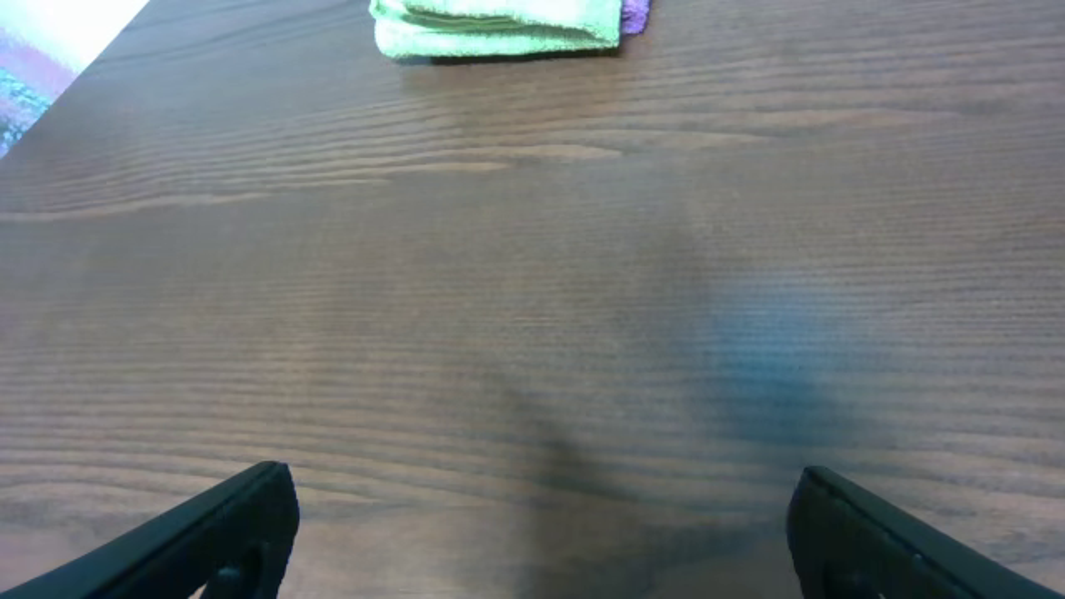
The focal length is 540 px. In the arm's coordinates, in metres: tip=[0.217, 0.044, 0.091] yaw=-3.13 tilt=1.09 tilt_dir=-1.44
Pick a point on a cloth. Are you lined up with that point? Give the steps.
Cloth: pixel (426, 27)
Spot straight below the gripper: (598, 578)
Gap right in the image ~ -0.090 m
Gap up in the image ~ 0.317 m
Image right, in the arm's axes = (cos(yaw), sin(yaw)) = (cos(-3.13), sin(-3.13)) = (-1.000, -0.012)
Image up, in the arm's axes = (-sin(yaw), cos(yaw)) = (0.012, -1.000)
Move = gap right * image right + gap up * image up = -0.090 * (-1.000, -0.012) + 0.317 * (0.012, -1.000) = (0.094, -0.316) m
Goal = tip + move = (0.217, 0.044) + (0.094, -0.316) = (0.311, -0.272) m
Length of the move = sqrt(0.094**2 + (-0.316)**2) = 0.330 m
Lined up (within 0.02 m)? 0.330 >= 0.02, so no
